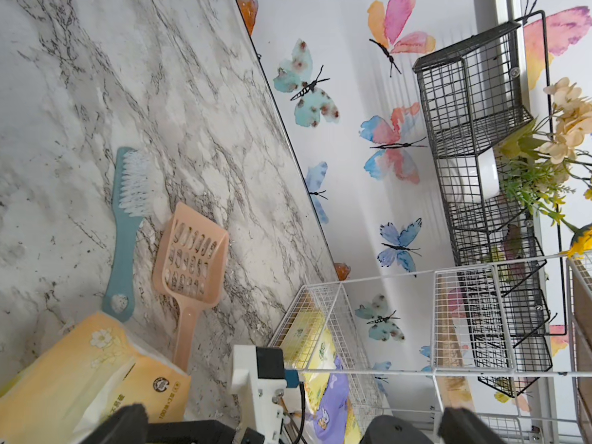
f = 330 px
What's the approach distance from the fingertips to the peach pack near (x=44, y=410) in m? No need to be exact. ~0.07 m
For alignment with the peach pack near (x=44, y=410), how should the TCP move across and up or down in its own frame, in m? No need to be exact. 0.15 m left and 0.08 m down
